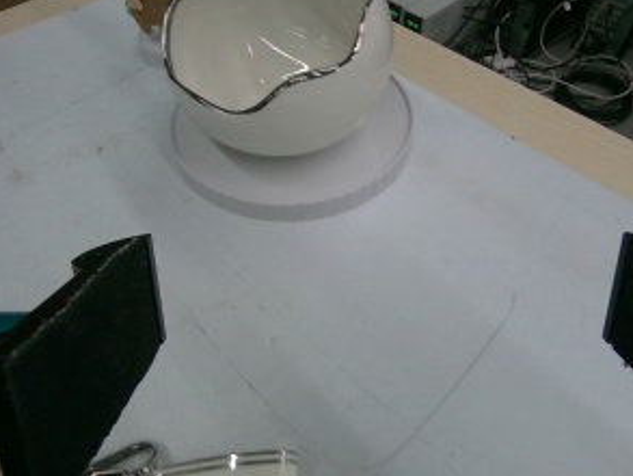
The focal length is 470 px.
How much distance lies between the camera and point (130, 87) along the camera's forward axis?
1.221 ft

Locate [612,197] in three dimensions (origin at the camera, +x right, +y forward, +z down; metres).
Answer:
(0.189, 0.291, -0.025)

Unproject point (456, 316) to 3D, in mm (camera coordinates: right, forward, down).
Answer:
(75, 247, 42)

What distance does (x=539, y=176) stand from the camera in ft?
0.998

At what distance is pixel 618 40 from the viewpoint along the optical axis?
1.337 m

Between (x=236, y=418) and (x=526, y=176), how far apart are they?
0.231 meters

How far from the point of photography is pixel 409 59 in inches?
16.25

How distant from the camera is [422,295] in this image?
10.07 inches

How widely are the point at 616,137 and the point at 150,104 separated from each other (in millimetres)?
359

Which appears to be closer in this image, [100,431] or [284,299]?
[100,431]

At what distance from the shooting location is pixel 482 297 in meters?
0.253

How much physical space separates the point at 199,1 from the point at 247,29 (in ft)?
0.115

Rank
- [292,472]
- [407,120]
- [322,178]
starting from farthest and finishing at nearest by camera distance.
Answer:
1. [407,120]
2. [322,178]
3. [292,472]

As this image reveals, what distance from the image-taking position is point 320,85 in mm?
232

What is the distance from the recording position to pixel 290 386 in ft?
0.751

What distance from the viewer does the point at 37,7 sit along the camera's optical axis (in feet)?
1.590

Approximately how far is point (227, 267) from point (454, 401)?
0.460 ft

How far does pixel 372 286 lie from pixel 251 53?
18.0 centimetres

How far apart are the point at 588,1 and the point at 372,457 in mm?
1556

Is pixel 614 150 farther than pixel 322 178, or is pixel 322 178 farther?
pixel 614 150

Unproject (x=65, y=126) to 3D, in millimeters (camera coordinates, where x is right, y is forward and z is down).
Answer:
(-182, 347, -81)

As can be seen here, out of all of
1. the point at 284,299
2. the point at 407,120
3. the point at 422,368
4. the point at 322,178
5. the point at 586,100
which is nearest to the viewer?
the point at 422,368

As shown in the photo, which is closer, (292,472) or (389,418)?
(292,472)
